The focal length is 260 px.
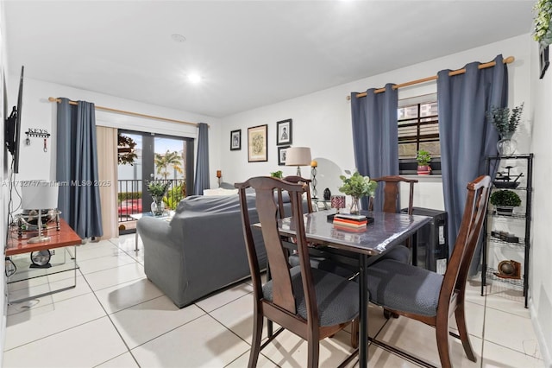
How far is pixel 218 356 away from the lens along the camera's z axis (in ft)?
5.12

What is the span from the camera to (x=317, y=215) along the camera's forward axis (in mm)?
2037

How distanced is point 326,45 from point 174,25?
1.46 metres

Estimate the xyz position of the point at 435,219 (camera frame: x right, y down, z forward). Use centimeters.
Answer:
(152, 34, 245)

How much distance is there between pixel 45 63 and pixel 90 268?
245 centimetres

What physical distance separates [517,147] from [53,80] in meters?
5.61

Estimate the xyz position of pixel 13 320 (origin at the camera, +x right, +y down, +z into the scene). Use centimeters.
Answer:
(-196, 101, 192)

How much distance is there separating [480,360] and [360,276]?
1.03 metres

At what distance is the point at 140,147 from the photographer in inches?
192

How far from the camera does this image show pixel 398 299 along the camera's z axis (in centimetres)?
128

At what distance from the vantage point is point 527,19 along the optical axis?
2189mm

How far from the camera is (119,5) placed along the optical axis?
2021mm

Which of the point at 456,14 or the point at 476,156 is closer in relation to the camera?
the point at 456,14

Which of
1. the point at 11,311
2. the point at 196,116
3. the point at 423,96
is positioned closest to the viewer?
the point at 11,311

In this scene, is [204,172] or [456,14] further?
[204,172]

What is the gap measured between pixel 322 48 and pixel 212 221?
209 cm

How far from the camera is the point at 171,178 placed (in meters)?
5.54

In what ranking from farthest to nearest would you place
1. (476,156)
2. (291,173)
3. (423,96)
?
1. (291,173)
2. (423,96)
3. (476,156)

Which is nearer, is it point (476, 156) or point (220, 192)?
point (476, 156)

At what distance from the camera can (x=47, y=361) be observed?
152 cm

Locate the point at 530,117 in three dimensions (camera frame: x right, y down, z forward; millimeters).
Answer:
(2335, -607, 2359)

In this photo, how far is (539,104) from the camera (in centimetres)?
197

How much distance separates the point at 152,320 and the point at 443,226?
2780 mm
